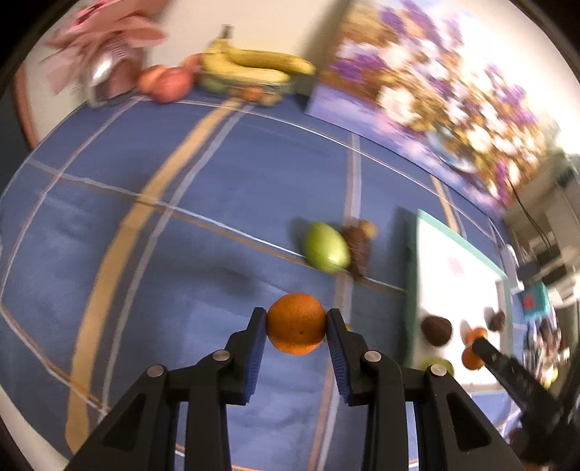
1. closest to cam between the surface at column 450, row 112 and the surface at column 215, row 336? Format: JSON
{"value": "surface at column 215, row 336"}
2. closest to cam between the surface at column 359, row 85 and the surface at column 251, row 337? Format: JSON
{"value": "surface at column 251, row 337"}
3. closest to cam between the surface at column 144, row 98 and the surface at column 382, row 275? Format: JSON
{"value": "surface at column 382, row 275"}
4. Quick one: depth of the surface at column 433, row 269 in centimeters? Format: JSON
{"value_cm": 26.3}
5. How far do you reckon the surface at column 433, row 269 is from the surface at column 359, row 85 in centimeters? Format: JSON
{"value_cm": 32.7}
